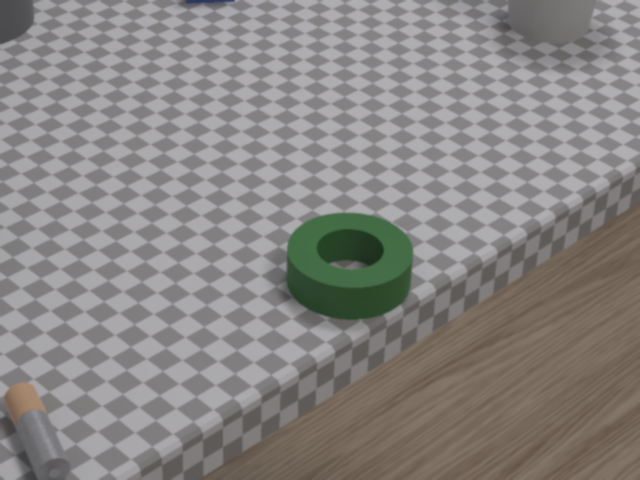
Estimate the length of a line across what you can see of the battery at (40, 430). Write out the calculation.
True size ~ 1.4 cm
Edges: (20, 439), (52, 426)
Size in pixels = sqrt((52 - 20)**2 + (439 - 426)**2) = 35 px
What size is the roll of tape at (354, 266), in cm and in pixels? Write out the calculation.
True size ~ 5.8 cm
Edges: (287, 266), (411, 266)
Size in pixels = 411 - 287 = 124 px
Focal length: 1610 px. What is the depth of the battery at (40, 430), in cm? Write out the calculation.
Depth = focal length * true size / size in pixels = 1610 * 1.4 / 35 = 64.4 cm
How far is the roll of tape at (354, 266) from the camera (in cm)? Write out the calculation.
Depth = focal length * true size / size in pixels = 1610 * 5.8 / 124 = 75.3 cm
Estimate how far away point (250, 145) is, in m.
0.864
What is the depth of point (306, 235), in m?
0.767
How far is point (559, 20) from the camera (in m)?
0.954
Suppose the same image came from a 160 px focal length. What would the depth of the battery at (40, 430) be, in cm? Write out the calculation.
Depth = focal length * true size / size in pixels = 160 * 1.4 / 35 = 6.4 cm
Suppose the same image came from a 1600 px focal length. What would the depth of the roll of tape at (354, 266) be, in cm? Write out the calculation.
Depth = focal length * true size / size in pixels = 1600 * 5.8 / 124 = 74.8 cm
